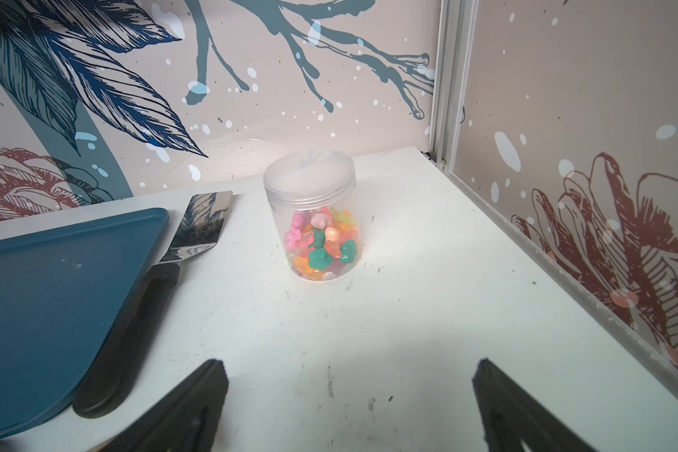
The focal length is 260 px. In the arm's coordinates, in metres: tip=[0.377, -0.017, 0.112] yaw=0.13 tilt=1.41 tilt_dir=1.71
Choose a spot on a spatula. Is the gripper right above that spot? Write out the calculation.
Spatula: pixel (105, 387)
Where the gripper would land: below the picture
Offset right in the picture ≈ -0.186 m
Offset up in the picture ≈ 0.040 m
Picture right, in the arm's axes = (cos(yaw), sin(yaw)) = (cos(0.13), sin(0.13)) = (0.992, 0.130)
Picture up, in the arm's axes = (-sin(yaw), cos(yaw)) = (-0.130, 0.992)
Move = offset right * picture right + offset up * picture up = -0.186 * (0.992, 0.130) + 0.040 * (-0.130, 0.992) = (-0.190, 0.015) m
Target = tip + move = (0.377, -0.017) + (-0.190, 0.015) = (0.187, -0.002) m
Length of the move = sqrt((-0.190)^2 + 0.015^2) = 0.191 m
Lined up (within 0.02 m)? 0.191 >= 0.02, so no
